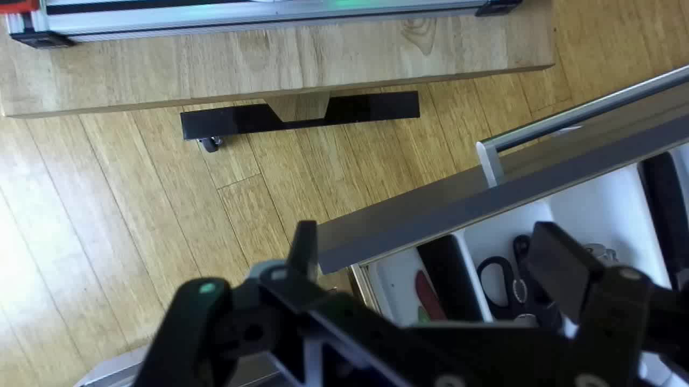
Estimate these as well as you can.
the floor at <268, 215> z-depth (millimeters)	1203
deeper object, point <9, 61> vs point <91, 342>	point <91, 342>
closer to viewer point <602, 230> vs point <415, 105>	point <602, 230>
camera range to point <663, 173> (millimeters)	430
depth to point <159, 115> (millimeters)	1166
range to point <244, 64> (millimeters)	441
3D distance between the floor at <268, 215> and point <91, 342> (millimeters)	679
